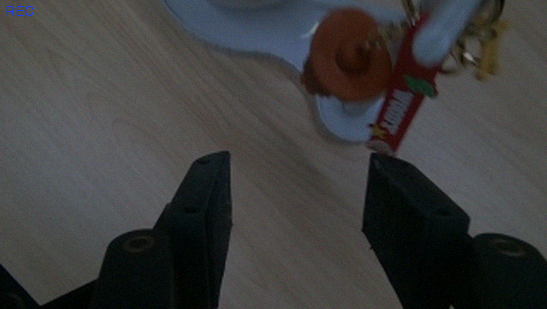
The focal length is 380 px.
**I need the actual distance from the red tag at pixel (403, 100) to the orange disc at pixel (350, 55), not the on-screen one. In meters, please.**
0.029 meters

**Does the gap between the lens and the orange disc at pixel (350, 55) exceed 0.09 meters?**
yep

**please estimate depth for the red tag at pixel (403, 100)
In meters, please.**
0.160 meters

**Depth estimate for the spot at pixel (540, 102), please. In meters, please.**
0.302 meters

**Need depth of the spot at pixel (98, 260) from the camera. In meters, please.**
0.282 meters

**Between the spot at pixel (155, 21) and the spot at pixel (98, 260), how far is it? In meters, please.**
0.192 meters

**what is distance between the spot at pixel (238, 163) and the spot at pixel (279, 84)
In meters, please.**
0.070 meters

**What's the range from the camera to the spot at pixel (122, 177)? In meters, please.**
0.287 meters

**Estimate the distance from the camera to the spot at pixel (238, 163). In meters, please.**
0.291 meters

